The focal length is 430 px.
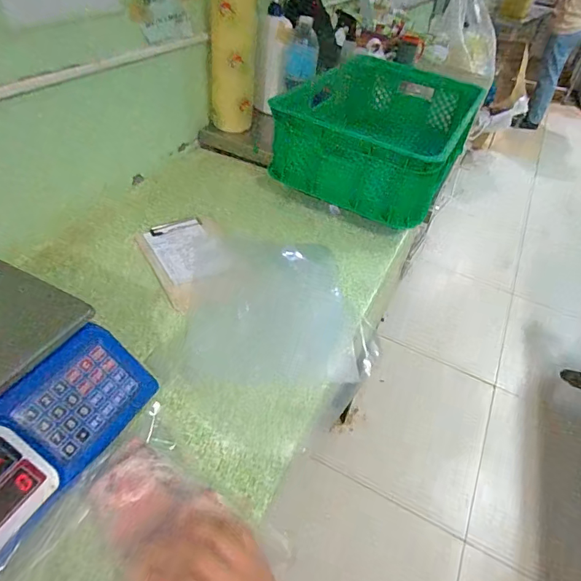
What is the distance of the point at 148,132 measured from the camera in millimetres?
950

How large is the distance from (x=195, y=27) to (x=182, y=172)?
1.014ft

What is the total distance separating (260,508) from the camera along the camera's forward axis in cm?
49.5

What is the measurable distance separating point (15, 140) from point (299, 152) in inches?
19.99

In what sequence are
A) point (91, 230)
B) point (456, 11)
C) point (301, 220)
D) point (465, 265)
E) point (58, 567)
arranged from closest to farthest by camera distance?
point (58, 567) < point (91, 230) < point (301, 220) < point (465, 265) < point (456, 11)

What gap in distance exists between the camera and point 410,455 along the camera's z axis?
4.648 ft

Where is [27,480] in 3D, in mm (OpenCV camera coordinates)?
(-263, 190, 451)

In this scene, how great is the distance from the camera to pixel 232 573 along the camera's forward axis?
353 millimetres

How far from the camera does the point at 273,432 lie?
0.557 metres

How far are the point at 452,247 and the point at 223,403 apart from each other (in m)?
1.706

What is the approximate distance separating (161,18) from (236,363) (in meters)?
0.707

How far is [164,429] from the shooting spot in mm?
544

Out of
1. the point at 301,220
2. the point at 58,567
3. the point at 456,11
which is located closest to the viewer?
the point at 58,567

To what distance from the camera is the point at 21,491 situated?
44.7cm

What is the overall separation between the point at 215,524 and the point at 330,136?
73.9cm

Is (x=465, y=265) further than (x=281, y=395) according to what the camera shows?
Yes

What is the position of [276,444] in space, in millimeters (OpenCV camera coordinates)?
(-16, 192, 546)

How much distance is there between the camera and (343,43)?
1178 millimetres

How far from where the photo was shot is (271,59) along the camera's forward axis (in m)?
1.062

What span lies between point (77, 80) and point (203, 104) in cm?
31.7

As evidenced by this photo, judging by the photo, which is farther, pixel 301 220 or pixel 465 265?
pixel 465 265

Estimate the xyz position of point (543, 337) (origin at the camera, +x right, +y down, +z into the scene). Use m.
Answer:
(1.166, 0.215, 1.928)

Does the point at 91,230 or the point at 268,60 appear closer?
the point at 91,230
